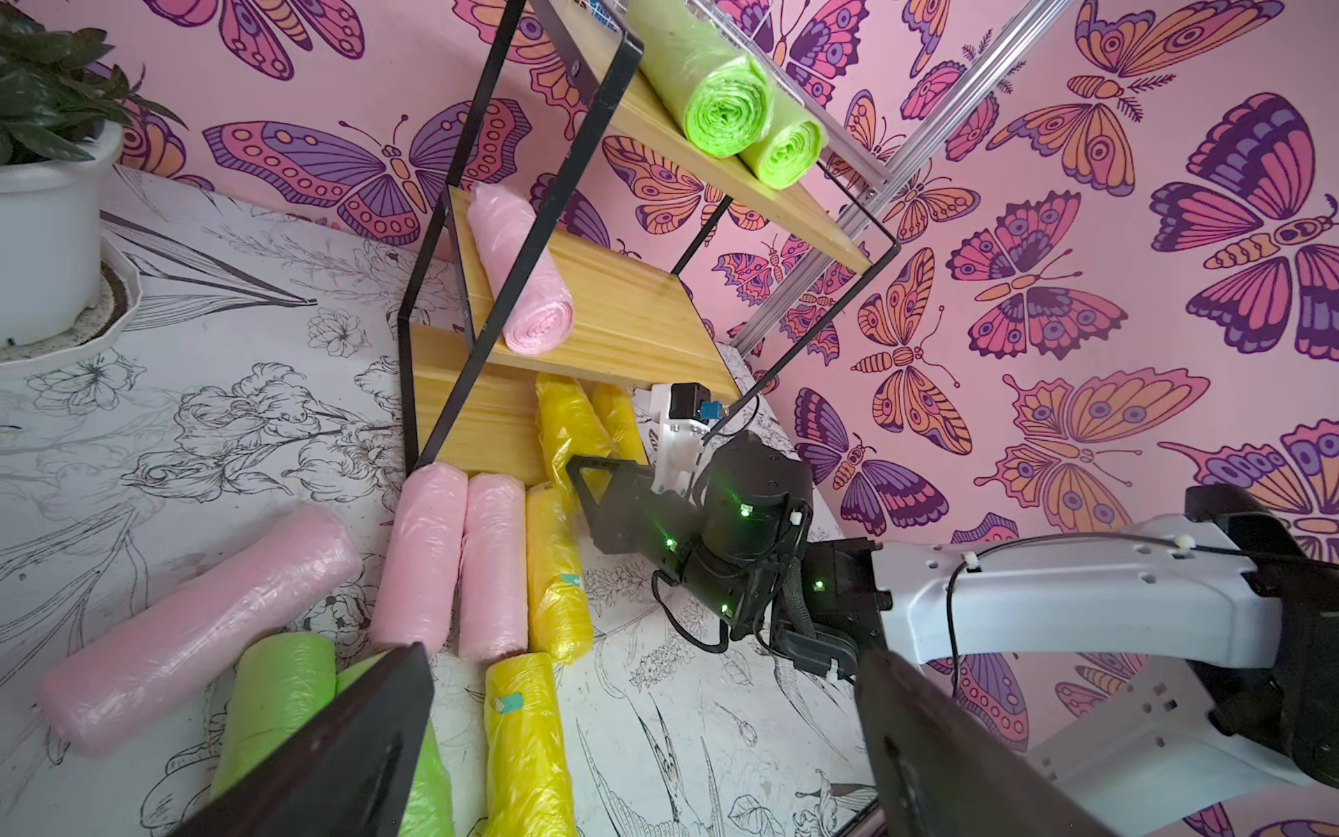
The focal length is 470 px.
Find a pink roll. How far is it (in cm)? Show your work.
Pixel: (150, 664)
Edge pixels: (173, 589), (226, 668)
Size in the image = sqrt((226 - 173)^2 + (668 - 589)^2) = 95 px
Actual size ≈ 5.2 cm
Depth = focal length * actual size / size in the image = 470 * 5.2 / 95 = 25.7 cm
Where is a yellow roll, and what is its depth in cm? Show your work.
Pixel: (523, 725)
Edge pixels: (488, 745), (563, 744)
Size in the image = sqrt((563 - 488)^2 + (745 - 744)^2) = 75 px
Actual size ≈ 5.0 cm
Depth = focal length * actual size / size in the image = 470 * 5.0 / 75 = 31.3 cm
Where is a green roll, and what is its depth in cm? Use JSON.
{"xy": [713, 85], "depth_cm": 25.4}
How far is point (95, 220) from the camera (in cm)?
32.5
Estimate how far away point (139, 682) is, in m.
0.24
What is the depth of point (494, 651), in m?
0.35
